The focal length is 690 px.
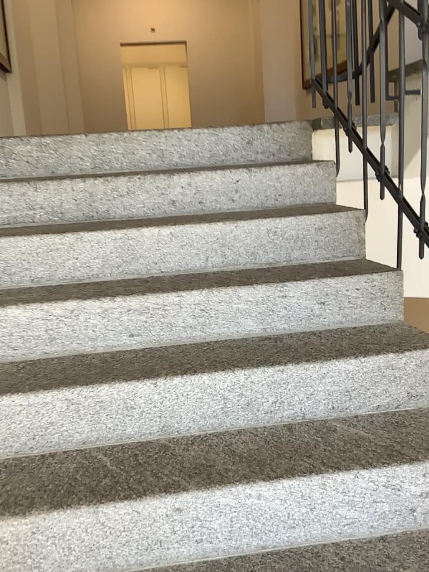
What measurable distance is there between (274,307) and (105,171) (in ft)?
3.22

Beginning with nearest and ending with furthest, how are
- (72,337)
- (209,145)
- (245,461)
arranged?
(245,461) < (72,337) < (209,145)

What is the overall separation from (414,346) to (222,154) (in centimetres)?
122

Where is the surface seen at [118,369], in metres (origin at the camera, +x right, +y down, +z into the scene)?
(-0.24, 0.21, 1.73)

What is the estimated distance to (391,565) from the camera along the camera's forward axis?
135 centimetres

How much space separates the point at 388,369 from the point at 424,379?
10cm

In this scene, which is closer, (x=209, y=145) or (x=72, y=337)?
(x=72, y=337)

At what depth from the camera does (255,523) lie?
1.43 m

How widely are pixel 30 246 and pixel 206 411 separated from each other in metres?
0.86

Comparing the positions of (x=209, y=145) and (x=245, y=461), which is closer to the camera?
(x=245, y=461)

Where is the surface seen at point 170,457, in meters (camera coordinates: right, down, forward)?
(-0.10, 0.39, 1.57)

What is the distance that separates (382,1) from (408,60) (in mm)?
434

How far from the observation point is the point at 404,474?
147 centimetres

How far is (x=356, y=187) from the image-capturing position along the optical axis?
264 centimetres

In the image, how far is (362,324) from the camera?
1985mm

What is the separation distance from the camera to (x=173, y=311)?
195 centimetres

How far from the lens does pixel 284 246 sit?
226 cm

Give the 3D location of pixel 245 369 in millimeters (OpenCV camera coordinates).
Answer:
(76, 206, 1702)

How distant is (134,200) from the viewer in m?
2.45

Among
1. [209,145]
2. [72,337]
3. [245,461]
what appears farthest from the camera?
[209,145]

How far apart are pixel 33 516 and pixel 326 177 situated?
1636 mm

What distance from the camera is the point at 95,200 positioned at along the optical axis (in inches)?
96.2
